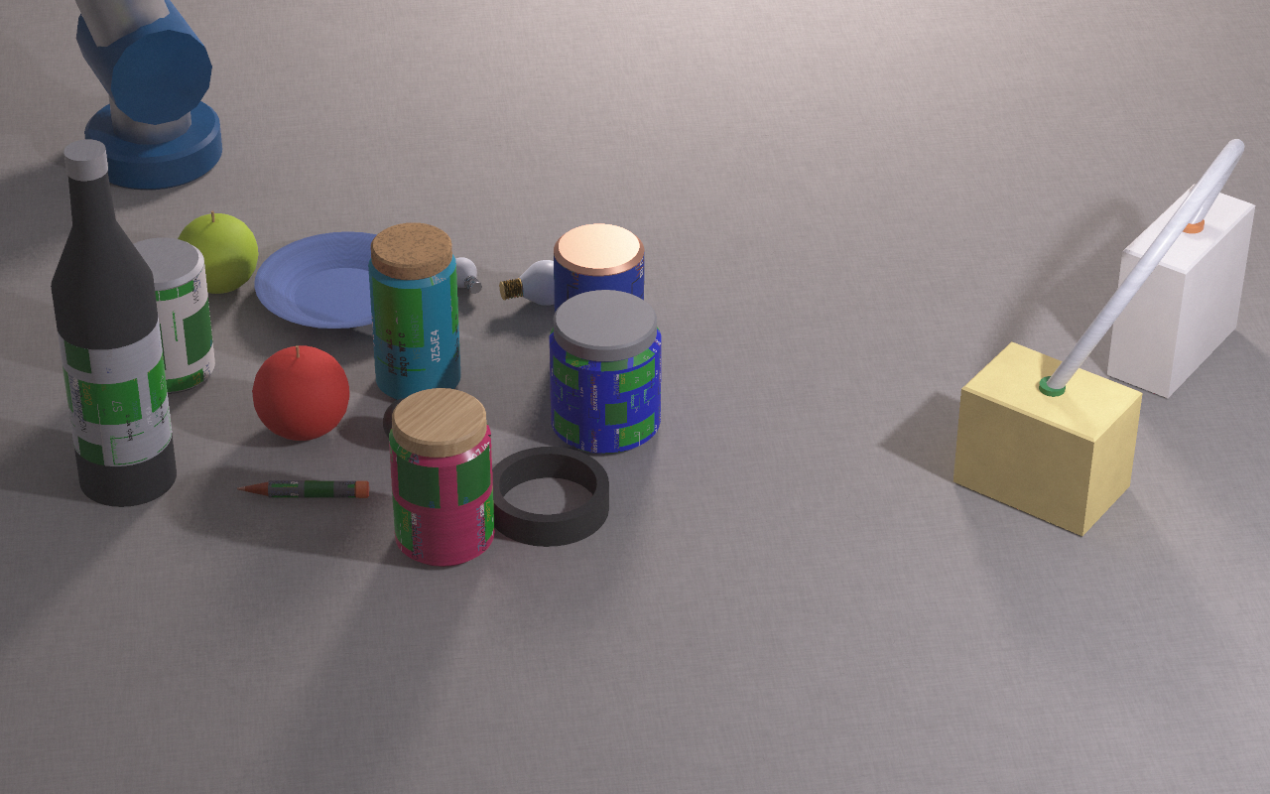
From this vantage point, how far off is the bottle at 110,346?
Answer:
2.10 m
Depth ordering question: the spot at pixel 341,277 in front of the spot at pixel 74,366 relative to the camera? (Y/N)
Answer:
N
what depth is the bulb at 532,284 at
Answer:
2.39 m
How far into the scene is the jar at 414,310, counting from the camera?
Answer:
2.24 m
